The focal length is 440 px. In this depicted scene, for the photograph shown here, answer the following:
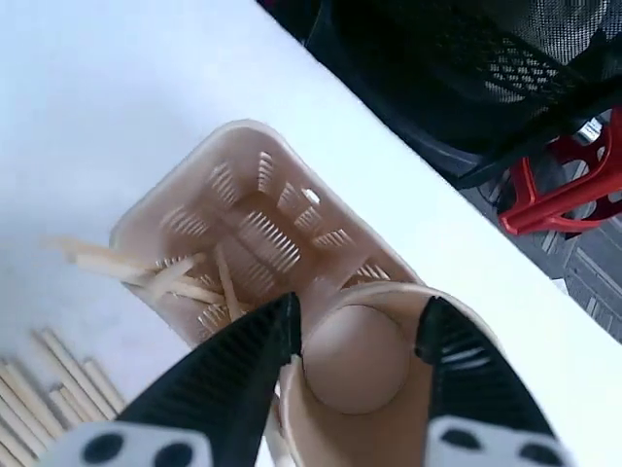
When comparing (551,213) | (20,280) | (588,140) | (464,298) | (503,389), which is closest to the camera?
(503,389)

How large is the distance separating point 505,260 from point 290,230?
0.209m

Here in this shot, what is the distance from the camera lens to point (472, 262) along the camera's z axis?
15.23 inches

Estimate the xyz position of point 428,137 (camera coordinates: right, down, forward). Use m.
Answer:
(0.173, -0.154, 0.701)

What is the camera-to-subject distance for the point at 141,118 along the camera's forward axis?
0.317 meters

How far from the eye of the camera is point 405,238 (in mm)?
368

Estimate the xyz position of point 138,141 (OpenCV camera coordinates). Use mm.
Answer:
(-128, -65, 311)

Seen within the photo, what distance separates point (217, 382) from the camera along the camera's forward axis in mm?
92

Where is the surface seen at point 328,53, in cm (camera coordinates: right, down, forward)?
(1.2, -27.9, 68.1)

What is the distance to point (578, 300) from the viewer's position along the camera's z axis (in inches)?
54.41

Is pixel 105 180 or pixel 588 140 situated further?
pixel 588 140

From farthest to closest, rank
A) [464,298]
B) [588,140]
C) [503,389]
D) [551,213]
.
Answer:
[551,213] → [588,140] → [464,298] → [503,389]

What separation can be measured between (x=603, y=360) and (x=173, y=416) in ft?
1.466

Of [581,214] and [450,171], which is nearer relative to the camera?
[450,171]

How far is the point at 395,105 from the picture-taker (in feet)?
2.351

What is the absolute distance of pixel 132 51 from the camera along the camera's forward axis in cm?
32.8

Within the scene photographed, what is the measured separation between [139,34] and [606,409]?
1.662 ft

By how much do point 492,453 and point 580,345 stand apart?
0.400 meters

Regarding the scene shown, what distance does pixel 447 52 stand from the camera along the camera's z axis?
0.626 meters

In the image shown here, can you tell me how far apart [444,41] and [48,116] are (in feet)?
1.682

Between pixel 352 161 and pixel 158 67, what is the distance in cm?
16.7

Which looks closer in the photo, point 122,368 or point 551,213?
point 122,368

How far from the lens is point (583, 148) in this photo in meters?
1.348
